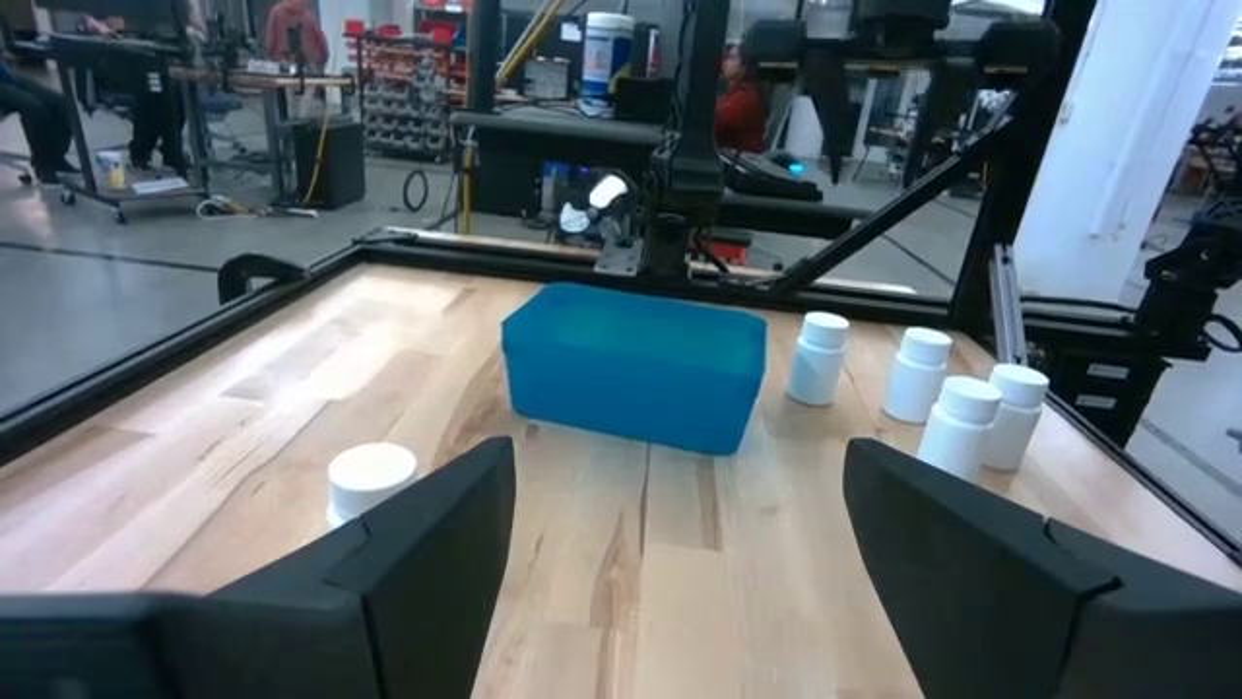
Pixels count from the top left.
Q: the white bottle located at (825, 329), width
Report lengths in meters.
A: 0.041 meters
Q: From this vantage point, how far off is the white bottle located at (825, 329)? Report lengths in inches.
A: 21.0 inches
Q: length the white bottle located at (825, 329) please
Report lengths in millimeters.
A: 82 millimeters
